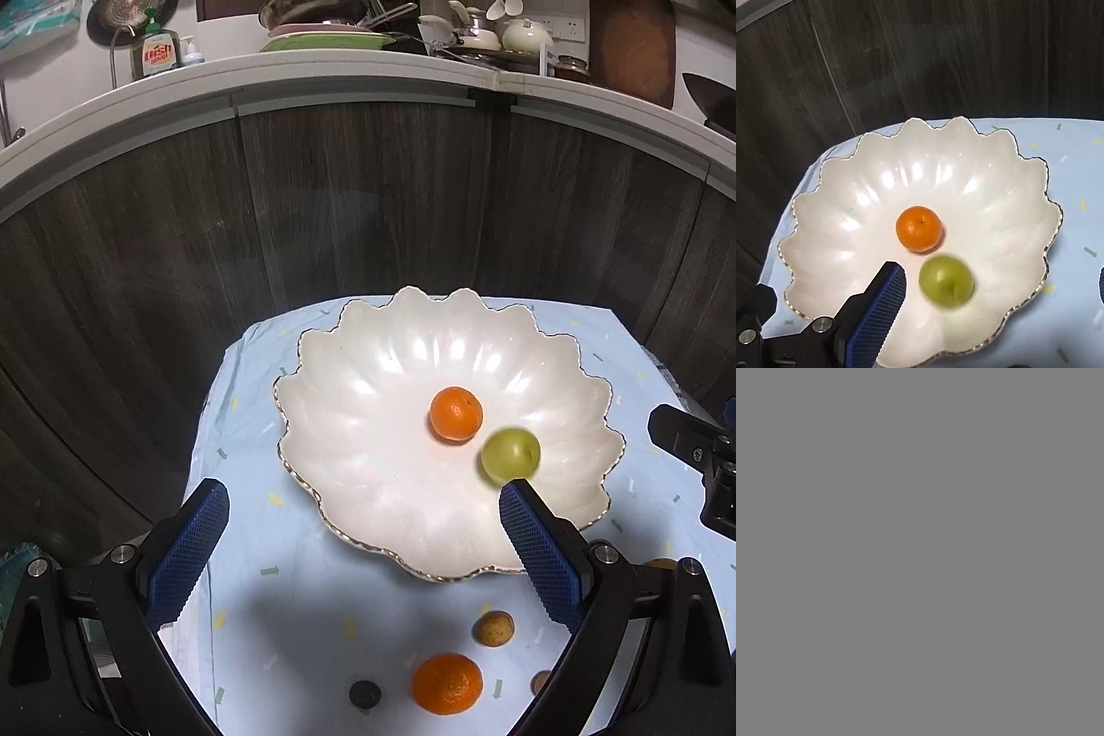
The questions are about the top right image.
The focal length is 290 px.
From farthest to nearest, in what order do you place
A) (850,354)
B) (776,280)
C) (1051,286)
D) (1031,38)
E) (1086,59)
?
(1031,38) → (1086,59) → (776,280) → (1051,286) → (850,354)

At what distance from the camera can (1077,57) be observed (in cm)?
46.6

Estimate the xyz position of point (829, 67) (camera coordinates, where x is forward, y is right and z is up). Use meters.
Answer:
(0.458, -0.165, 0.193)

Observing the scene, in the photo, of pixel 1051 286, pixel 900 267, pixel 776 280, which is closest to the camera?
pixel 900 267

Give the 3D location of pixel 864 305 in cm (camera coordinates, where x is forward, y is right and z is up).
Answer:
(8.8, -2.0, -3.8)

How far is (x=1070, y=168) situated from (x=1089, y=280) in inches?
6.10

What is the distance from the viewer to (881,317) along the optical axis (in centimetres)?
9.3

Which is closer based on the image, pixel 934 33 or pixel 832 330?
pixel 832 330

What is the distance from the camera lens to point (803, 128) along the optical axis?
511 millimetres

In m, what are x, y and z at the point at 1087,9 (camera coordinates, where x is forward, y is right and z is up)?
(0.378, 0.268, 0.311)

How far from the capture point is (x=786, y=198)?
58.9 centimetres

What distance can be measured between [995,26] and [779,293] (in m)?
0.563

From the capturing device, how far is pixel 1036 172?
0.267 m

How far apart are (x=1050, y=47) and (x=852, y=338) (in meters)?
0.642

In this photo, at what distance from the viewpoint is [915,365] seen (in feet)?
0.575

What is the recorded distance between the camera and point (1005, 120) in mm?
431

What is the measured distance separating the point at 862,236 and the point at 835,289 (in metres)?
0.076

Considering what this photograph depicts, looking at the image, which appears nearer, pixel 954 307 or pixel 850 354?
pixel 850 354

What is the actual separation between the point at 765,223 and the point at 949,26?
565 mm

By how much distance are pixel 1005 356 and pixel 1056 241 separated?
0.130 m

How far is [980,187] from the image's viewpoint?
0.331 metres

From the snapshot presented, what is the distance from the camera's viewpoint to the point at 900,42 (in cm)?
46.7
